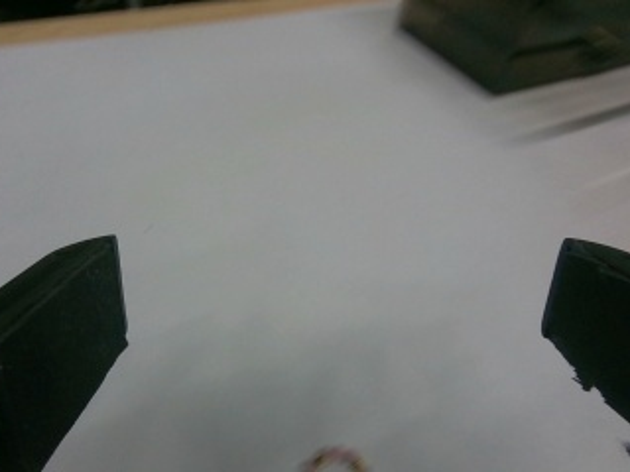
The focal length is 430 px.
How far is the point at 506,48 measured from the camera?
0.315 metres

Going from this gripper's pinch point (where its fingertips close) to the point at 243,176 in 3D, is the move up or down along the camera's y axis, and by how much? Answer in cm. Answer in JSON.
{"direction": "up", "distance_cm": 4.3}

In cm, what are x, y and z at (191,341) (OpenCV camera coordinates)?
(-5.2, 4.4, 17.6)

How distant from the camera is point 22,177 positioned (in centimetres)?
23.1

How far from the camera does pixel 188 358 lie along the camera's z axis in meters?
0.171

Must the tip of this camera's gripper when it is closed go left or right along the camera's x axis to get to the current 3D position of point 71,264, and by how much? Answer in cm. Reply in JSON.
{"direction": "left", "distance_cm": 4.8}

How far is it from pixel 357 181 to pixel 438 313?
0.094 metres

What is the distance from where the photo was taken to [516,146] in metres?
0.299

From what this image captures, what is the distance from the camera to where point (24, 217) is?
212mm

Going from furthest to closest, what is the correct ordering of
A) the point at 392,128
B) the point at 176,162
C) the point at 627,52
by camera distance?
the point at 627,52 → the point at 392,128 → the point at 176,162

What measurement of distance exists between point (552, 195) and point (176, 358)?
0.769 ft

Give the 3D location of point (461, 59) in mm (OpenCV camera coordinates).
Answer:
(119, -143, 353)

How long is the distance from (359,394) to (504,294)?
92 mm

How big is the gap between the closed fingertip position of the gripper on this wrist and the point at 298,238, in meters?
0.108

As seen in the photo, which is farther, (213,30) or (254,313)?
(213,30)

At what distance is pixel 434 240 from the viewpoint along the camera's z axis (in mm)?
230

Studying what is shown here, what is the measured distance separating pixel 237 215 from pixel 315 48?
0.695 ft

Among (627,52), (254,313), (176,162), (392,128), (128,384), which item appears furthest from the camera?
(627,52)

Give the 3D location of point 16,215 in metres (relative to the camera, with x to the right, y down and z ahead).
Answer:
(-0.155, -0.011, 0.212)

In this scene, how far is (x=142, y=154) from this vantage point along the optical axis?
254 mm

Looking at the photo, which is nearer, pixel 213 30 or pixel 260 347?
pixel 260 347

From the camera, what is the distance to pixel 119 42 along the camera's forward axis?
345mm

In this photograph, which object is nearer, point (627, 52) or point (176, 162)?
point (176, 162)

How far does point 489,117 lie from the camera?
0.322 metres

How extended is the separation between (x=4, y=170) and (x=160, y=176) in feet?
0.288

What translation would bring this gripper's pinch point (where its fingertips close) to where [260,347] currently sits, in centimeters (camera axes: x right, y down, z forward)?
(-2.7, 3.9, 6.5)

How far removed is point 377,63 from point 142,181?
0.224 m
